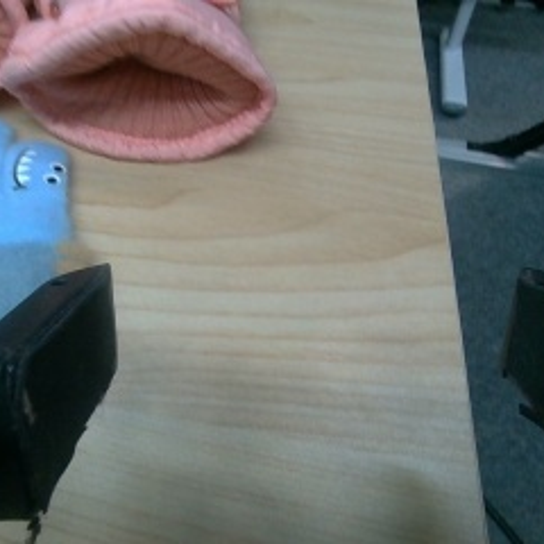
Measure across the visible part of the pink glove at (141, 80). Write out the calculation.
True size: about 9.5 cm
Edges: (3, 80), (268, 80)
Apparent size = 268 - 3 = 265 px
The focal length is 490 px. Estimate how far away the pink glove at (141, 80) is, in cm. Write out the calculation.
Depth = focal length * true size / apparent size = 490 * 9.5 / 265 = 17.6 cm
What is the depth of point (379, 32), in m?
0.28
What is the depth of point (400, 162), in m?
0.20
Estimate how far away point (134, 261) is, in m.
0.15
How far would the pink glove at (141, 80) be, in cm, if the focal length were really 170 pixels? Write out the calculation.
Depth = focal length * true size / apparent size = 170 * 9.5 / 265 = 6.1 cm
